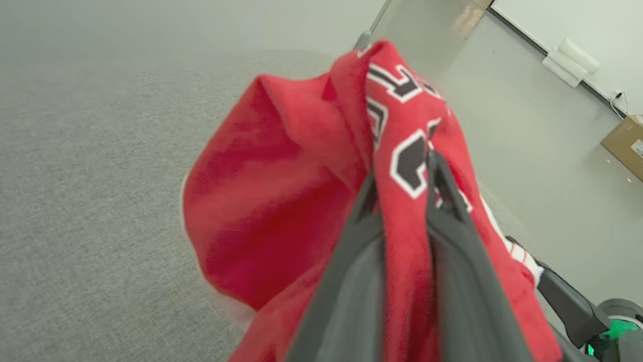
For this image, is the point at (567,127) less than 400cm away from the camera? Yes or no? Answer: Yes
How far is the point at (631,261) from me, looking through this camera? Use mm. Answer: Approximately 1572mm.
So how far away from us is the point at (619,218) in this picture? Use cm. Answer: Its depth is about 180.5cm.
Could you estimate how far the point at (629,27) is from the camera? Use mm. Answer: Estimated at 2605mm.
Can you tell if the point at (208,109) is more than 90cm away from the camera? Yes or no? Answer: No
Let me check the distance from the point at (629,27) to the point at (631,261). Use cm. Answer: About 210.4cm.
